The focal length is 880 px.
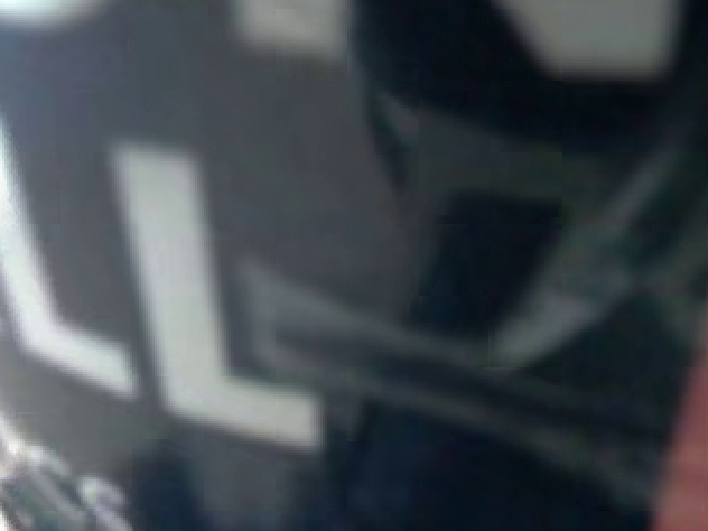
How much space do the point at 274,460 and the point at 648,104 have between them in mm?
24

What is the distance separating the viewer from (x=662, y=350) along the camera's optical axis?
0.035 meters

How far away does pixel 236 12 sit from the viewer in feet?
0.109

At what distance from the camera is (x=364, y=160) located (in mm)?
34

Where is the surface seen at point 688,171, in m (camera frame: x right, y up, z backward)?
(0.012, 0.004, -0.032)

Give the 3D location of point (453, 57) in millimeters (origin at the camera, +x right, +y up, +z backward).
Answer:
(4, 7, -32)

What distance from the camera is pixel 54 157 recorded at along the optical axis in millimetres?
39

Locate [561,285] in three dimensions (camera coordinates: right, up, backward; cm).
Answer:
(0.8, -0.1, -3.5)

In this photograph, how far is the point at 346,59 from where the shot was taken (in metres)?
0.033

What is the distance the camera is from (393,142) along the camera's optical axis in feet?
0.110

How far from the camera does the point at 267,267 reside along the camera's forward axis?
3.8 centimetres

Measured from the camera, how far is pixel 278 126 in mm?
35

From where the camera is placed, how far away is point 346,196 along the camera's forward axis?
0.035 m
